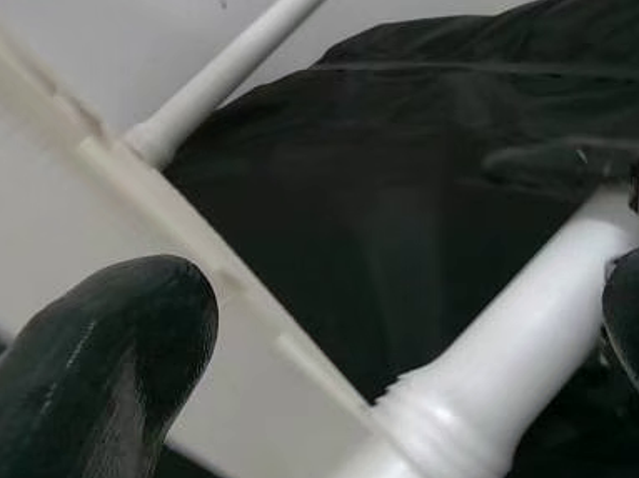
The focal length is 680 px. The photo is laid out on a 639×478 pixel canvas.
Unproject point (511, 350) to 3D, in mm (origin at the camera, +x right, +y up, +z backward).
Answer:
(70, -41, -247)

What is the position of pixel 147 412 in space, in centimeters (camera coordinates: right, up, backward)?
(-2.0, -2.1, -8.2)

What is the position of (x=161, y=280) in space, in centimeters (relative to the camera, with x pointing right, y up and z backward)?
(-2.0, -0.5, -8.8)

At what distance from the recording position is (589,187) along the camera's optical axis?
0.24m

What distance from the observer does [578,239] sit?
0.825ft

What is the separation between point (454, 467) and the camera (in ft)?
0.78

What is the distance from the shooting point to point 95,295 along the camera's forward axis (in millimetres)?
80

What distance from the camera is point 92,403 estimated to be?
2.61 inches

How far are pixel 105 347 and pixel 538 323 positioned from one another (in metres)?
0.20

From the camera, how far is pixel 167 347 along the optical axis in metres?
0.09

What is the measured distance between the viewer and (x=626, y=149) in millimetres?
222

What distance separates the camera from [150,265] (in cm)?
9.2

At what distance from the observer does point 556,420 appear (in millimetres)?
270
